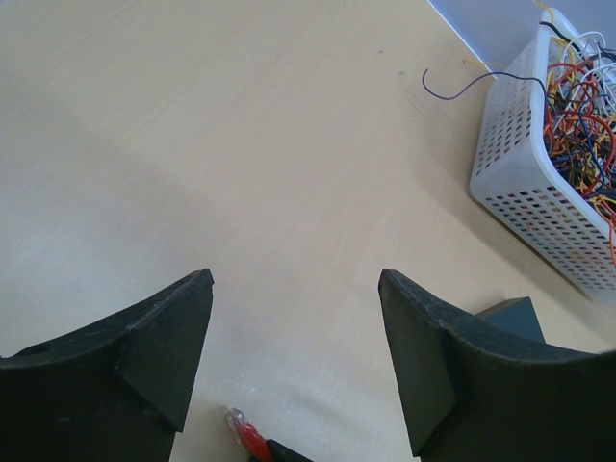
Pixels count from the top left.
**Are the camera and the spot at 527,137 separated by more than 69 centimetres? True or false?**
False

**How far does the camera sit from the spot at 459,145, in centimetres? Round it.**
Around 44 centimetres

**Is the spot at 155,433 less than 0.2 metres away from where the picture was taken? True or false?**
True

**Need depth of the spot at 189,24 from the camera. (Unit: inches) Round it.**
Around 12 inches

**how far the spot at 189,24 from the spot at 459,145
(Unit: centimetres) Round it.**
Around 31 centimetres

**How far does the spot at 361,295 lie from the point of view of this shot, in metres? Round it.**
Around 0.31 metres

